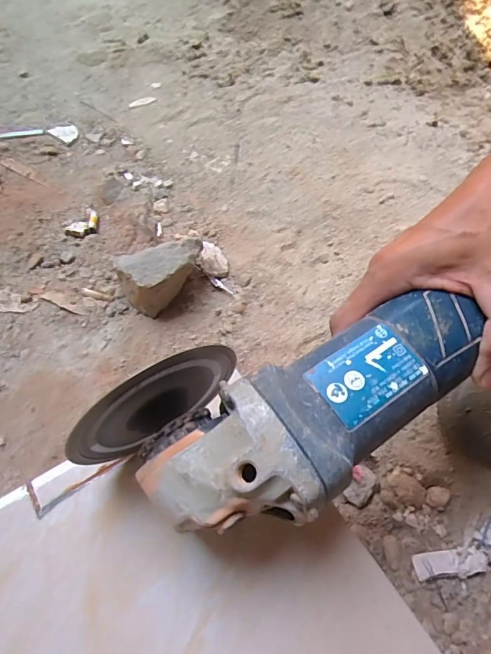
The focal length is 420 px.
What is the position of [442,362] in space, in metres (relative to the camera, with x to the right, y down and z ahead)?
(0.104, 0.019, 0.219)

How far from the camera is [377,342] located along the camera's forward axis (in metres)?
0.222

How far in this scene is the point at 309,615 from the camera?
23.2 cm

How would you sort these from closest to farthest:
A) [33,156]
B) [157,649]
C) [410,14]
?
[157,649]
[33,156]
[410,14]

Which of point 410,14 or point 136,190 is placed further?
point 410,14

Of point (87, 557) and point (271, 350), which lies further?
point (271, 350)

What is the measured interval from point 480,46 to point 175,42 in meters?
0.470

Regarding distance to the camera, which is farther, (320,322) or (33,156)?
(33,156)

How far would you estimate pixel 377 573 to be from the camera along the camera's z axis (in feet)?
0.819

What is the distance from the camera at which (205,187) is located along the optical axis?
0.531m

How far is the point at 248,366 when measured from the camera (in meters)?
0.413

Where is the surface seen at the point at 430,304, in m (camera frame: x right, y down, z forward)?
(0.104, -0.012, 0.234)

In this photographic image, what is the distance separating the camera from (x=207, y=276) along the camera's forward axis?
0.458 meters

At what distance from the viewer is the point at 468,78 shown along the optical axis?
2.099 feet

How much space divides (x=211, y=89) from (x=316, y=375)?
0.547m

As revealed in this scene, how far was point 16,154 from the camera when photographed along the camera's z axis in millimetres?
517

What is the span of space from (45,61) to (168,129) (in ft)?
0.752

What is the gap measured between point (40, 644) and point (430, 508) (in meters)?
0.300

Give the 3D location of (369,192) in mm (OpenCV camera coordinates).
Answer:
(157, -171, 530)

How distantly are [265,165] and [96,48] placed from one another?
33.3cm

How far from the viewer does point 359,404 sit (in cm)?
20.5

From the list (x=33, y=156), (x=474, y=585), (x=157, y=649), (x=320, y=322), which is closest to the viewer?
(x=157, y=649)

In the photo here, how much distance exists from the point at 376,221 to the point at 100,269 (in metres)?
0.331
